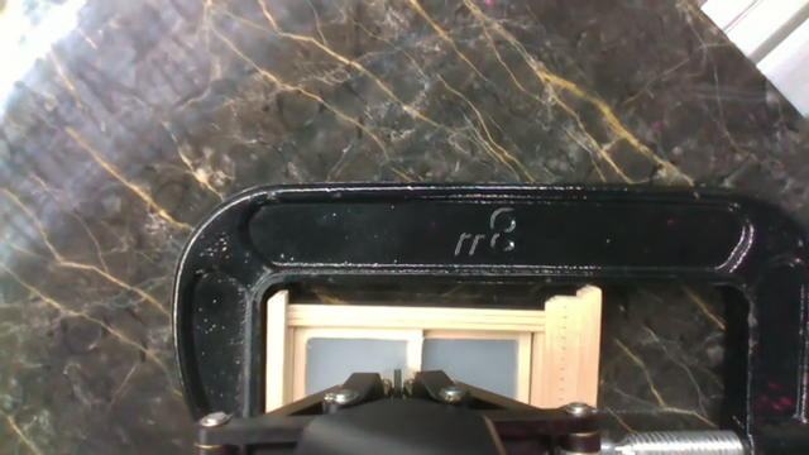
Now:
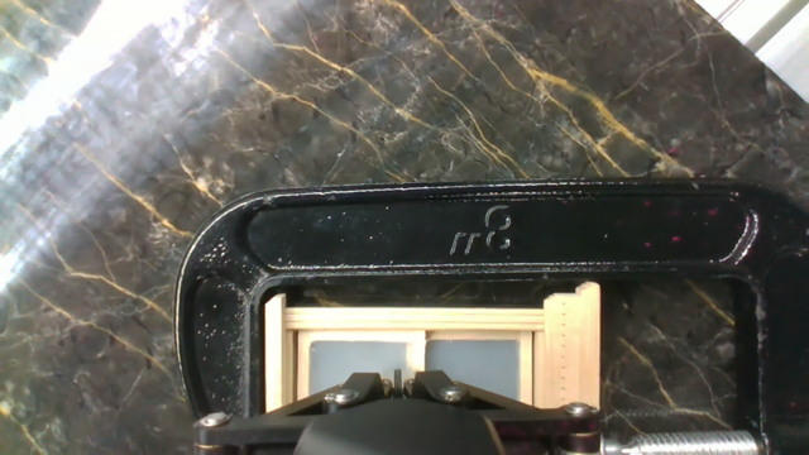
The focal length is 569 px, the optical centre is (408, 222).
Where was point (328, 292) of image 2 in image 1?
[330, 289]
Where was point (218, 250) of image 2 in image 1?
[219, 245]
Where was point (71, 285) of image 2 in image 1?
[61, 274]
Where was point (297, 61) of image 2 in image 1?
[304, 52]
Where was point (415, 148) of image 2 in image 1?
[421, 146]
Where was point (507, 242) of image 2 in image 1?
[511, 244]
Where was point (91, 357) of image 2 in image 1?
[82, 348]
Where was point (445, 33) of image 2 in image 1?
[456, 31]
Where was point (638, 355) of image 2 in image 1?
[632, 357]
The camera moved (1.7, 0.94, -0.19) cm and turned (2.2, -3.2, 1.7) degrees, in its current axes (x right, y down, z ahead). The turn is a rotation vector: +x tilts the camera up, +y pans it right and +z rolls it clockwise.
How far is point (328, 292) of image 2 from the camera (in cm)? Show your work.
Match in image 1: (330, 289)
Lens distortion: small
With the camera's turn undone = (330, 289) rotated by (-2.2, 3.2, -1.7) degrees = (364, 313)
Parallax in x = 364 − 328 = 36 px
Pixels from centre = 364 − 408 = -44 px
Depth = (focal length × move right − pixels from centre × move ahead) / parallax = (569 × 1.7 − (-44) × (-0.19)) / 36 = (967.3 − 8.36) / 36 = 958.94 / 36 = 26.6 cm
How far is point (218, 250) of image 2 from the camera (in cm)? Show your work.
Match in image 1: (219, 245)
Lens distortion: small
With the camera's turn undone = (219, 245) rotated by (-2.2, 3.2, -1.7) degrees = (254, 271)
Parallax in x = 254 − 218 = 36 px
Pixels from centre = 254 − 408 = -154 px
Depth = (focal length × move right − pixels from centre × move ahead) / parallax = (569 × 1.7 − (-154) × (-0.19)) / 36 = (967.3 − 29.26) / 36 = 938.04 / 36 = 26.1 cm
